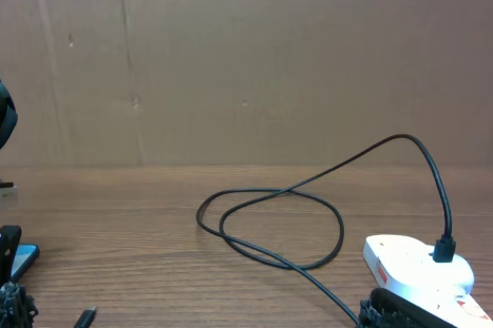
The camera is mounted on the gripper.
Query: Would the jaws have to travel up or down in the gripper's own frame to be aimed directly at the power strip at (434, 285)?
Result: down
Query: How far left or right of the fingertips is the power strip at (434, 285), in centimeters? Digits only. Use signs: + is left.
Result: -18.3
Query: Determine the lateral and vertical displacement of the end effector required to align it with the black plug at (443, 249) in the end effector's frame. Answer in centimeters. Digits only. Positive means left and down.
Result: (-20.5, 10.3)
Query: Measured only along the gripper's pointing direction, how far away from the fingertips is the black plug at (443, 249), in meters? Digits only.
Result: 0.167
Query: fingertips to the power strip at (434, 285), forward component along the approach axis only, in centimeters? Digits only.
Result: 13.7
